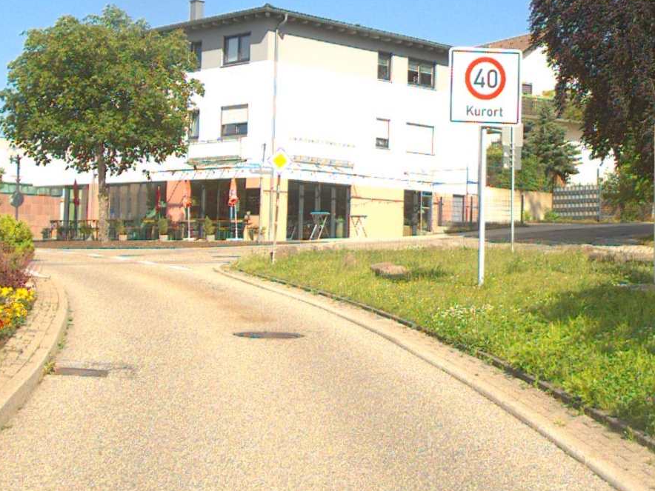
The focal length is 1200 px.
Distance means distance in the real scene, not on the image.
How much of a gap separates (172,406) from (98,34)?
115ft

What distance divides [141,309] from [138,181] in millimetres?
38222

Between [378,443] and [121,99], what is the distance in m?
38.4

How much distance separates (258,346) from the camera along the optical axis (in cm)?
1262

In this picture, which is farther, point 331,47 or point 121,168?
point 331,47

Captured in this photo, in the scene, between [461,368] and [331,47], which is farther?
[331,47]

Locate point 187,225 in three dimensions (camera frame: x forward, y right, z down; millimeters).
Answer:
(51852, -6046, -845)

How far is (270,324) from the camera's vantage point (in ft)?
48.7

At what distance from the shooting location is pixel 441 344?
12483 mm

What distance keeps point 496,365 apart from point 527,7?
31.0 m

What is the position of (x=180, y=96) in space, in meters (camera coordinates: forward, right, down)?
(45.59, -5.60, -5.42)

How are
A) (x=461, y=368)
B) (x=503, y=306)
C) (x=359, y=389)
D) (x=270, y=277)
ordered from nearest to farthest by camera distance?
(x=359, y=389)
(x=461, y=368)
(x=503, y=306)
(x=270, y=277)

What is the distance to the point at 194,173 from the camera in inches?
2023

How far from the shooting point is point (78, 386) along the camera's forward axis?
9903 mm

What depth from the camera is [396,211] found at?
53.1 m

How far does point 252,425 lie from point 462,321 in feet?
16.0

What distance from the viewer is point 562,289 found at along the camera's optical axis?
13709 mm

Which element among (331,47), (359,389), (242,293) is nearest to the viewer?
(359,389)

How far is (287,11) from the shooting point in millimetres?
47856

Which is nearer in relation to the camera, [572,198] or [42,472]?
[42,472]

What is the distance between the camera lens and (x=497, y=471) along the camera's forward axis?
22.5ft

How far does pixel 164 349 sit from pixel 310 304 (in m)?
6.05

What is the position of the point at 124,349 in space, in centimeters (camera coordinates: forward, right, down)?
(1234, -207, 101)
